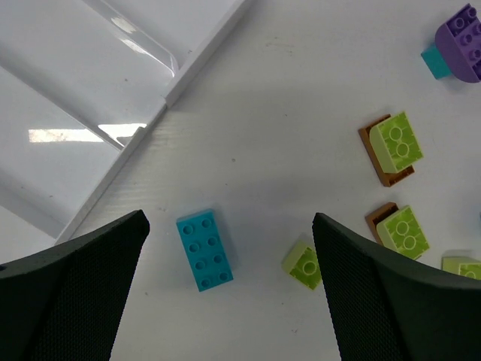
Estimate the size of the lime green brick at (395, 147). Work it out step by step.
Physical size ≈ 4.7 cm
Opposite edges: (384, 120), (405, 168)
Size in the image = √((405 - 384)² + (168 - 120)²) = 52 px
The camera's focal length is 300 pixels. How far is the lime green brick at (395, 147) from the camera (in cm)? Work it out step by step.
Depth = focal length · physical size / size in the image = 300 · 4.7 / 52 = 27.1 cm
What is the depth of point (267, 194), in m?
0.273
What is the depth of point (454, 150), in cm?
30.6
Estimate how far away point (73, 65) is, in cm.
23.5
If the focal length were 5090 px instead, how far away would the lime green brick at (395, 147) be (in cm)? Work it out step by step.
Depth = focal length · physical size / size in the image = 5090 · 4.7 / 52 = 460.1 cm
